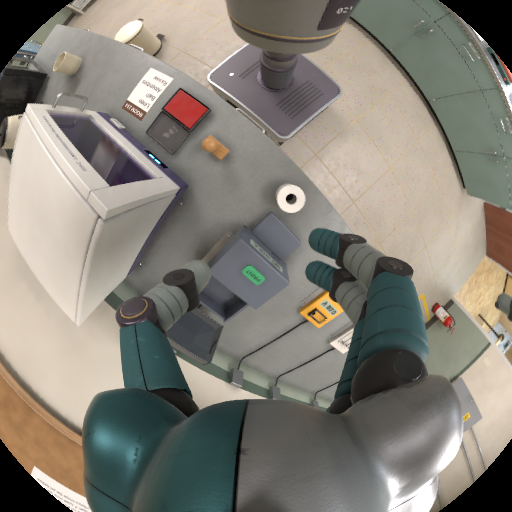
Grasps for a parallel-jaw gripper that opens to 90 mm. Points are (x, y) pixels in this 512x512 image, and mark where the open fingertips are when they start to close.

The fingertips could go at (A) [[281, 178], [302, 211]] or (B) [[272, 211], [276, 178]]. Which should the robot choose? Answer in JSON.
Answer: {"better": "A", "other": "slips"}

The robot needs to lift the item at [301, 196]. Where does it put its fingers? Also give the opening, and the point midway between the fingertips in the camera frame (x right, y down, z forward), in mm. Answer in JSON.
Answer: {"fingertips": [[277, 209], [301, 184]], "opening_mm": 81, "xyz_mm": [74, -132, 407]}

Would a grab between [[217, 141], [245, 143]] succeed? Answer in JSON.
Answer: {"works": false, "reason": "finger_hits_object"}

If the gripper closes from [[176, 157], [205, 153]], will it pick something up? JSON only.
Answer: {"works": false, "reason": "finger_hits_object"}

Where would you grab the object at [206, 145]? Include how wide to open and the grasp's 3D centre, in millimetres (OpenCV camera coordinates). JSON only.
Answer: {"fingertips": [[206, 156], [218, 135]], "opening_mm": 51, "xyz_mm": [-90, -227, 339]}

